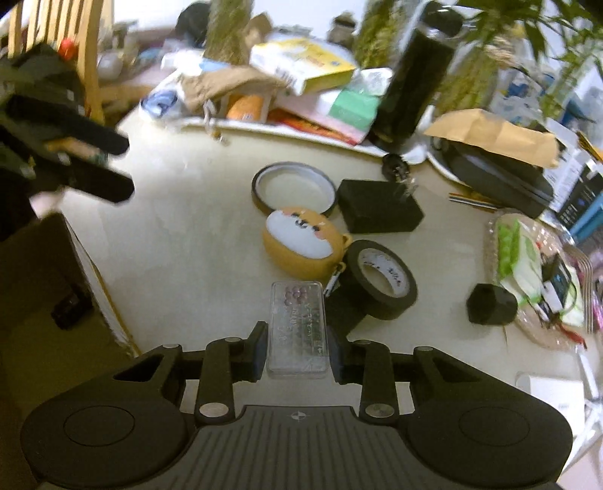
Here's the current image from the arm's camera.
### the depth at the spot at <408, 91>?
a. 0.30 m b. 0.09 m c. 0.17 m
a

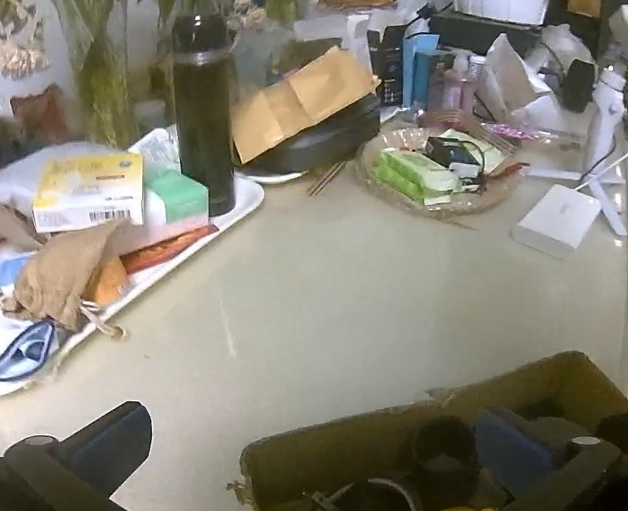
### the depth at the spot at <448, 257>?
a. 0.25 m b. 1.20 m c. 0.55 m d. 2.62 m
c

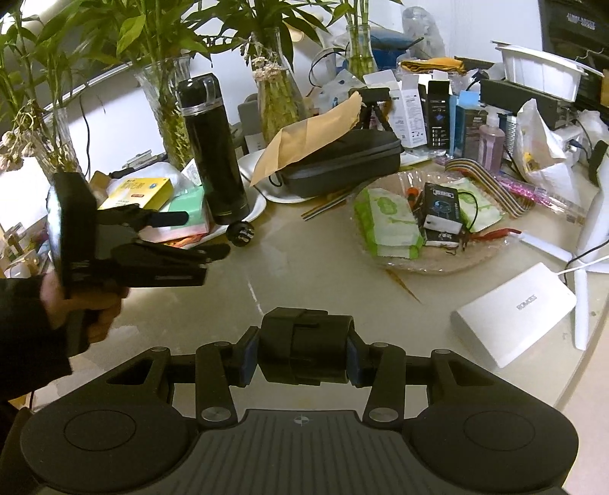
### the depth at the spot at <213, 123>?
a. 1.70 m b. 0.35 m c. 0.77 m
b

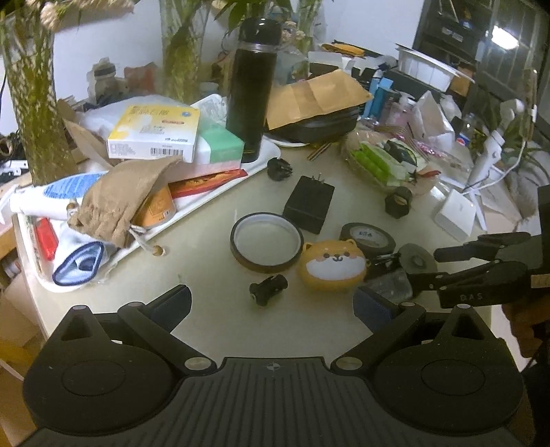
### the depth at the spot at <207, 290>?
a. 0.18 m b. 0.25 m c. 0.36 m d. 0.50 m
b

